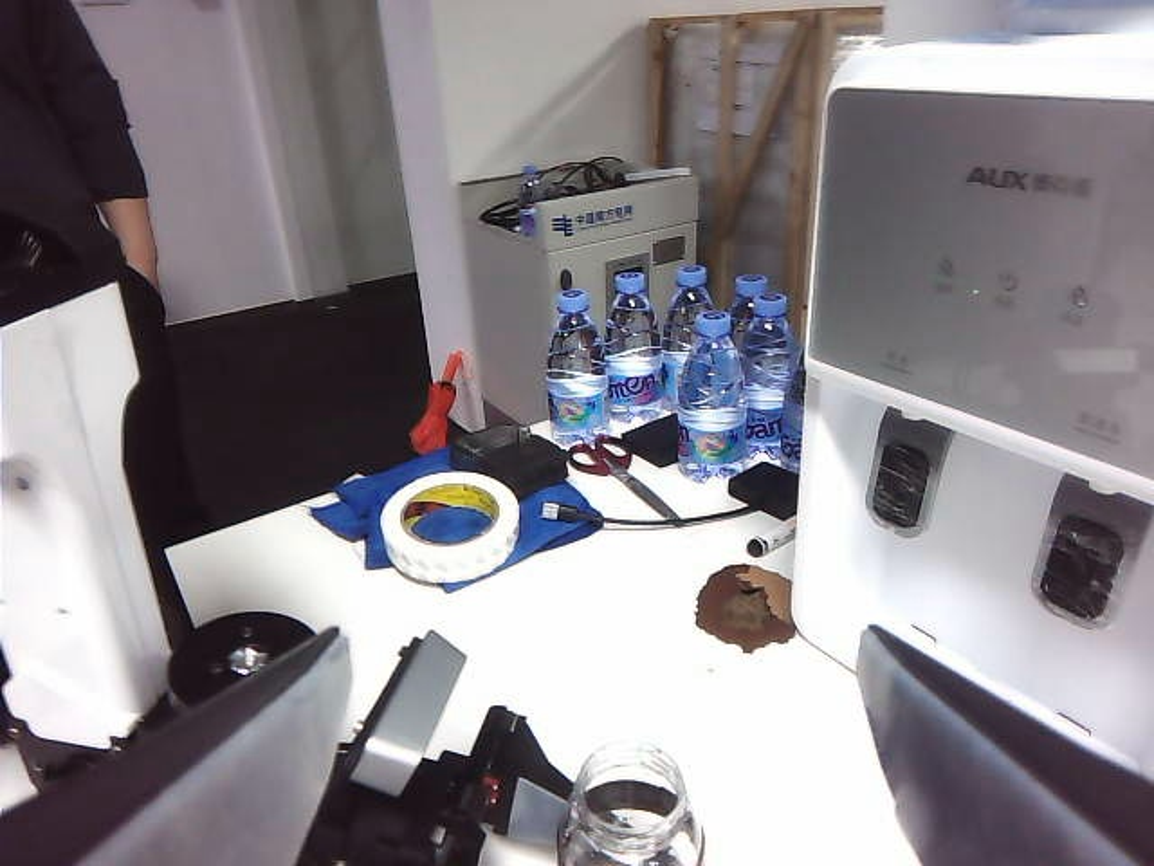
Could you tell me whether the tape roll at (426, 560) would fit into a gap 0.05 metres wide?
[a] No
[b] Yes
a
Could you tell me whether the bottle at (711, 396) would fit into a gap 0.1 metres wide?
[a] Yes
[b] No
a
Can you tell how far the blue cloth at (354, 518) is from the camera?
[a] 0.781 metres
[b] 0.468 metres
[c] 0.281 metres
a
Which is closer to where the photo was taken from, the tape roll at (426, 560) or the bottle at (711, 396)?
[a] the bottle
[b] the tape roll
b
What is the maximum extent of the bottle at (711, 396)?
[a] 0.266 metres
[b] 0.167 metres
b
